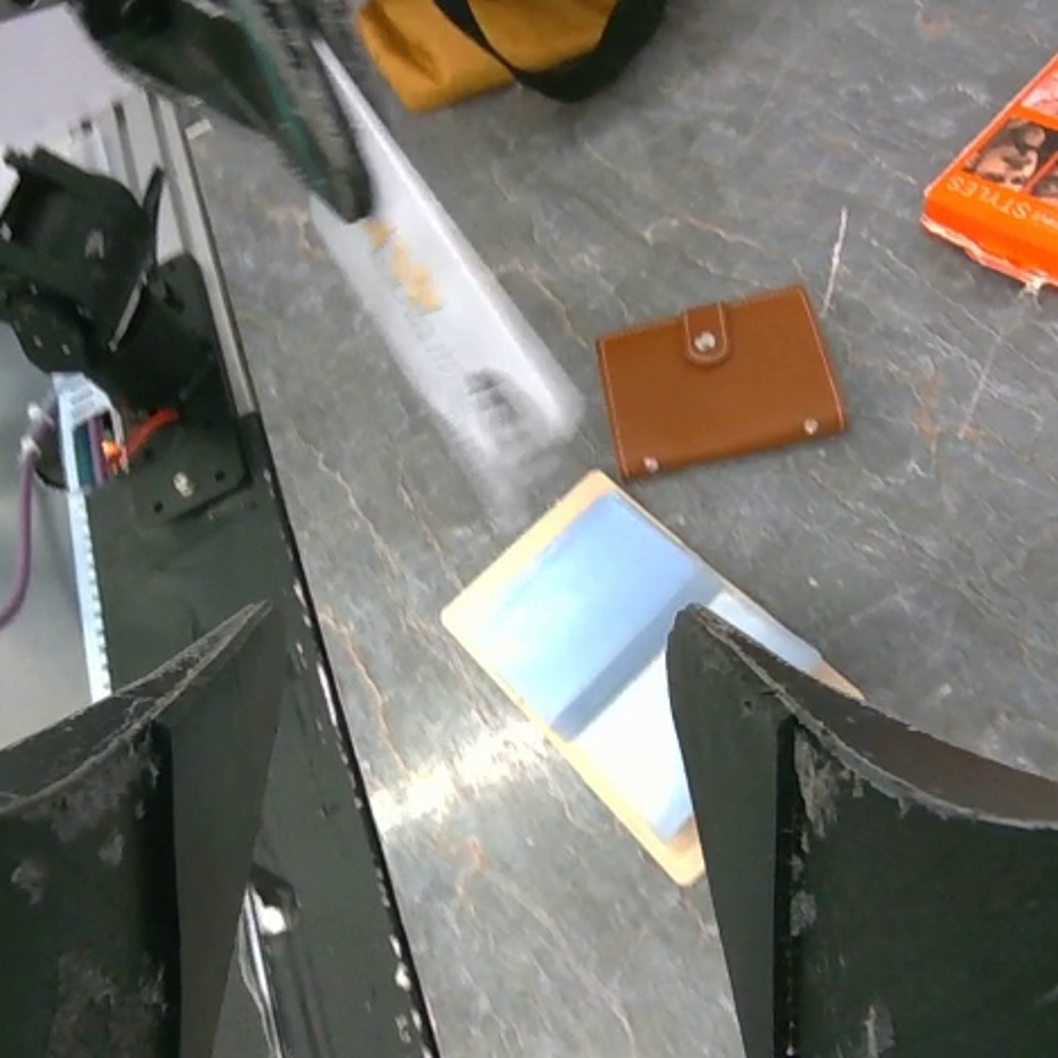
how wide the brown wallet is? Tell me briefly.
Probably around 4.0 inches.

